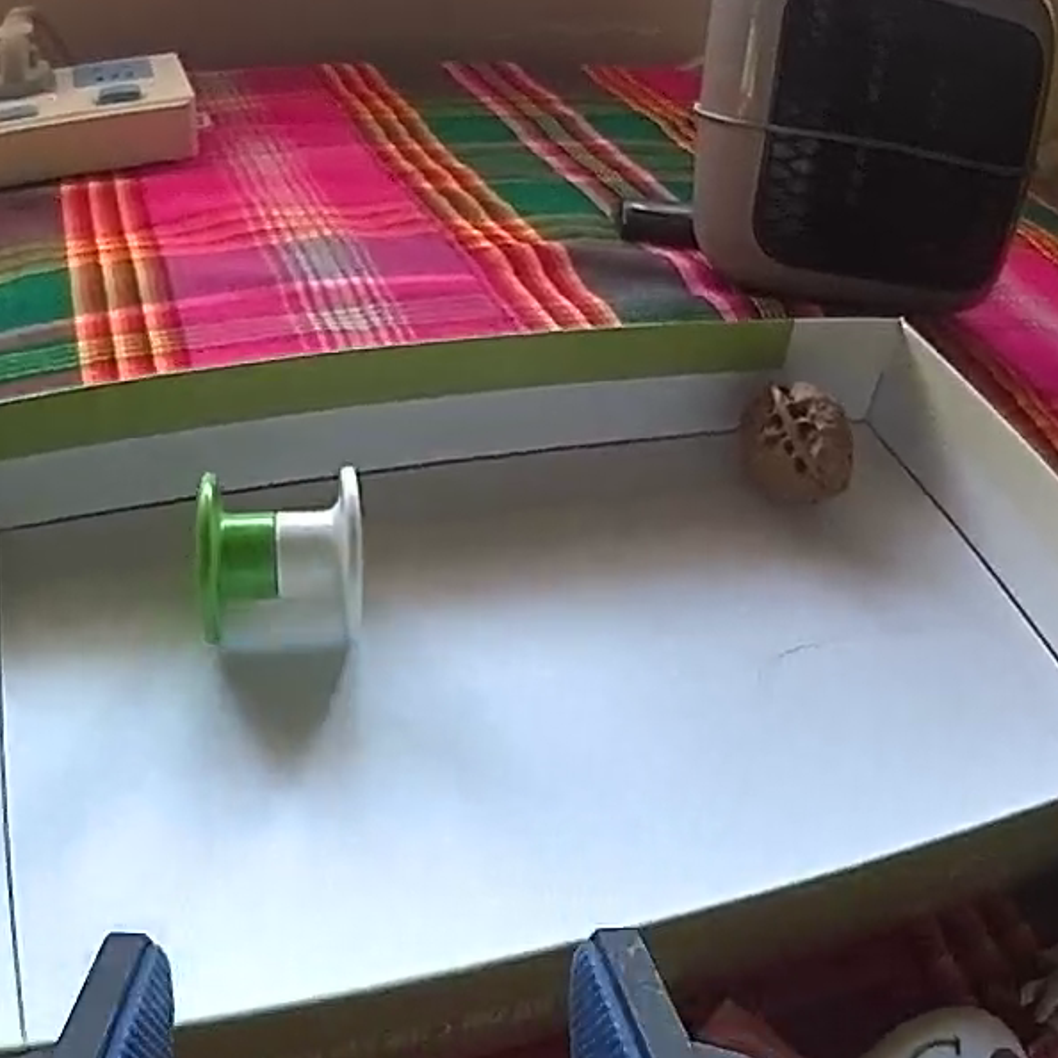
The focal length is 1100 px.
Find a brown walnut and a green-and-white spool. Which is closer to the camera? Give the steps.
Brown walnut: at (797, 440), depth ~ 24.4 cm
Green-and-white spool: at (284, 583), depth ~ 21.2 cm
Comparison: 21.2 < 24.4
Closer: green-and-white spool
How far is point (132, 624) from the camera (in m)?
0.226
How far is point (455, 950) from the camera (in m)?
0.180
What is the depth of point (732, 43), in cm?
28.1
